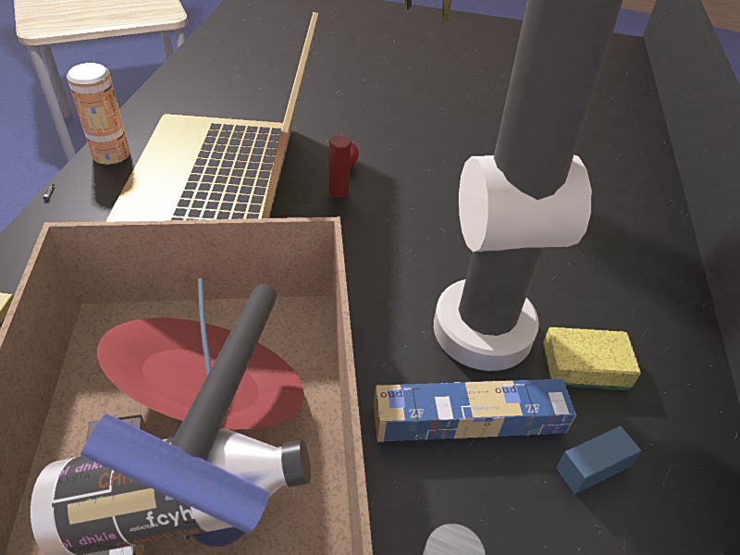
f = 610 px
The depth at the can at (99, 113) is 83 centimetres.
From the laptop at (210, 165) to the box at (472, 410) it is 53 centimetres.
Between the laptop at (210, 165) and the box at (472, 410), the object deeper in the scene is the laptop.
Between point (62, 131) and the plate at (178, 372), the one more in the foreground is the plate at (178, 372).
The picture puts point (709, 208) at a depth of 82 centimetres.
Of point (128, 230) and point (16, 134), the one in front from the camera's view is point (128, 230).
